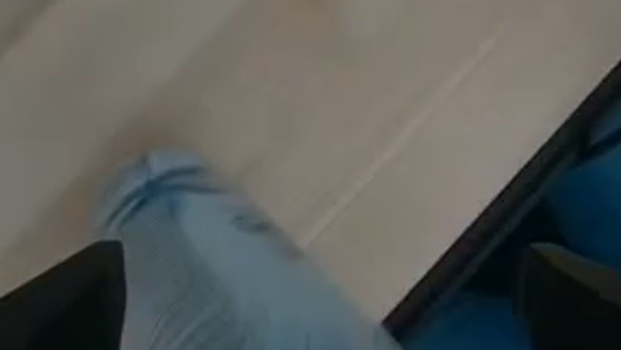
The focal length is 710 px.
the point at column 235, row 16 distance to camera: 26 cm.
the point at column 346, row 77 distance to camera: 29 cm.
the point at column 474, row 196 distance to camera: 33 cm.
